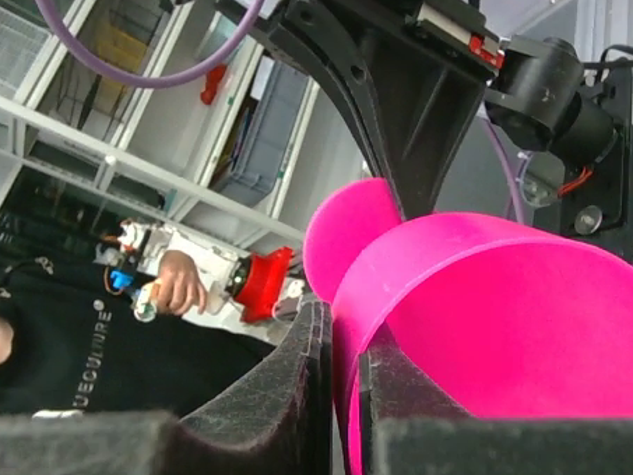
**Question:** Looking at this photo, what's the depth of pixel [183, 175] in meters? Answer in a sentence.
**Answer:** Along the camera's viewing axis, pixel [183, 175] is 2.22 m out.

**Question:** Distance of pixel [337, 155] from the lens in meters? Answer in a sentence.
**Answer:** The depth of pixel [337, 155] is 2.64 m.

**Question:** Pixel [180, 159] is how far from the camera in meters? Answer in a sentence.
**Answer:** The range from the camera to pixel [180, 159] is 2.24 m.

**Question:** Which sits further from the lens, pixel [446, 159] or pixel [23, 231]? Answer in a sentence.
**Answer:** Given pixel [23, 231] and pixel [446, 159], the farther one from the lens is pixel [23, 231].

**Question:** Give me the depth of pixel [125, 148]. Measure in meters. Answer in a sentence.
**Answer:** The z-distance from the camera to pixel [125, 148] is 2.05 m.

